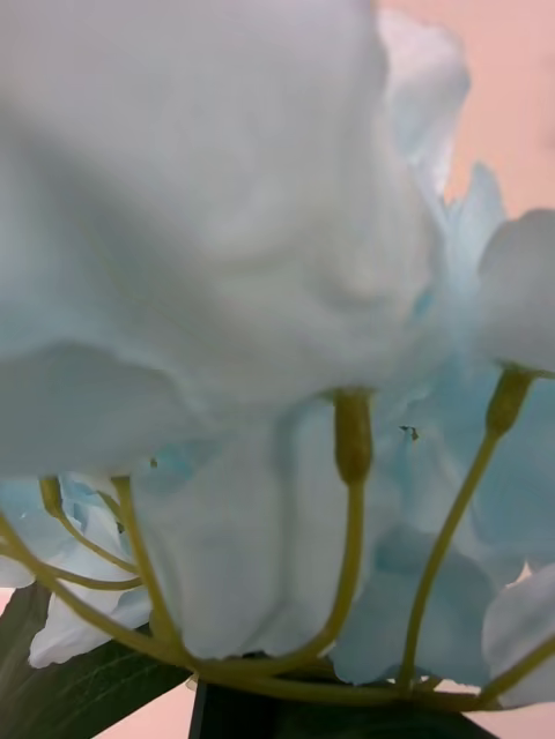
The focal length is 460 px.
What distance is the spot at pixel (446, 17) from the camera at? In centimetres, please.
Roughly 33.9 centimetres.
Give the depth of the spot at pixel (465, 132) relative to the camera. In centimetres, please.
35.1 centimetres.
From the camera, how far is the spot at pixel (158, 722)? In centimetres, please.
Maybe 41.4 centimetres.
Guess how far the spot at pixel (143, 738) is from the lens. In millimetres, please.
About 415 millimetres.
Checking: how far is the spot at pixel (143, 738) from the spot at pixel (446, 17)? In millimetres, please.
663 millimetres or so.
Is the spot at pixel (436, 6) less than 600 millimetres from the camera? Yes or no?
Yes
